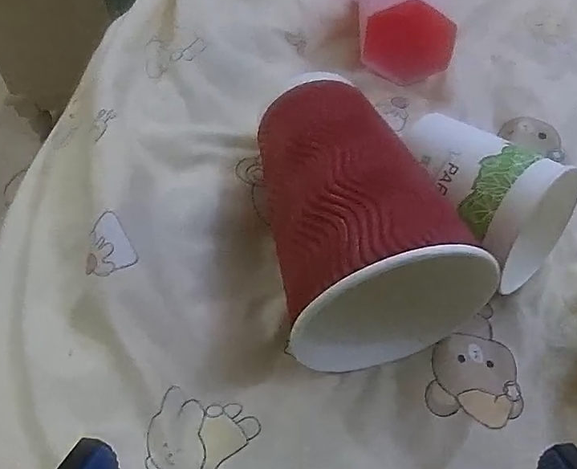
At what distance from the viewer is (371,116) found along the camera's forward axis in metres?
0.218

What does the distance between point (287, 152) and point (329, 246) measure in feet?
0.191

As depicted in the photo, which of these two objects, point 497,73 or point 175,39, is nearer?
point 175,39

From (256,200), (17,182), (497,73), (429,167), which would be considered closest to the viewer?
(429,167)

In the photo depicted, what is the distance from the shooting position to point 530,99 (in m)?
0.324

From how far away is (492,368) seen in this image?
0.694 ft

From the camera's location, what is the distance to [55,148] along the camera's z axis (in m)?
0.287

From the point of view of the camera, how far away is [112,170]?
21.9 centimetres

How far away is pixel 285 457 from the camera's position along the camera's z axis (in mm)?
181

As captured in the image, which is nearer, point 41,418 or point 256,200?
point 41,418

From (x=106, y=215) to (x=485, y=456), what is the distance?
0.634ft

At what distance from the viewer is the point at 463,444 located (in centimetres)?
18.6

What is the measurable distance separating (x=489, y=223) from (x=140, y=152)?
168 millimetres

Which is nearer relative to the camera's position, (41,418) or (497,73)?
(41,418)

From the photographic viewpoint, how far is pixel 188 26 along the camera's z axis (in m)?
0.288

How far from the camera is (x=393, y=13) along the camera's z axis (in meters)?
0.290

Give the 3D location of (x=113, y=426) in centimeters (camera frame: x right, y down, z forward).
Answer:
(-6.9, 7.2, 17.2)

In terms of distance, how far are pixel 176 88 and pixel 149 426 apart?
0.184m

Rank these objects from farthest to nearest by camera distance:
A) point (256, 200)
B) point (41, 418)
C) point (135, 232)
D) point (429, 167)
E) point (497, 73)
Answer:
point (497, 73) → point (256, 200) → point (429, 167) → point (135, 232) → point (41, 418)

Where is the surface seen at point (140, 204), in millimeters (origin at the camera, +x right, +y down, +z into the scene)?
(-68, -15, 220)

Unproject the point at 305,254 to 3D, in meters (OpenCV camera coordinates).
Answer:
(0.006, 0.007, 0.176)

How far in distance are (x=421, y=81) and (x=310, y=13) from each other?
0.300 feet

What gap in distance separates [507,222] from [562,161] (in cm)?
13.8
